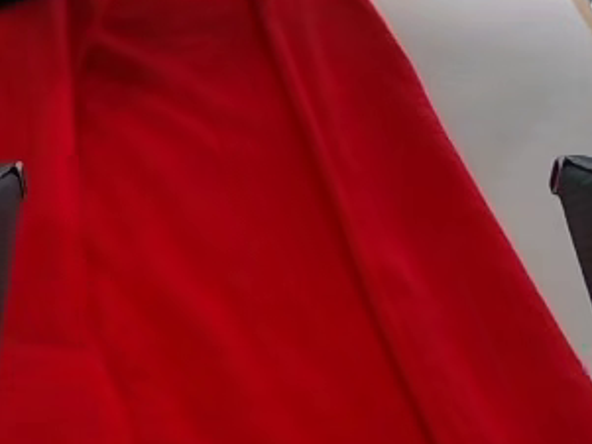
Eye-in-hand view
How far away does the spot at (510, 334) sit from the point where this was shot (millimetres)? About 241 mm.
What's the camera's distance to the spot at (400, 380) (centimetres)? About 22.5 cm.
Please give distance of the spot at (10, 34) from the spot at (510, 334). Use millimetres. About 219 mm.
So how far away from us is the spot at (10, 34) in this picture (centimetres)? About 30.3 cm.
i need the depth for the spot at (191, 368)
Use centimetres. About 21.9 cm.
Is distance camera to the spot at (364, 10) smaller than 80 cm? Yes.
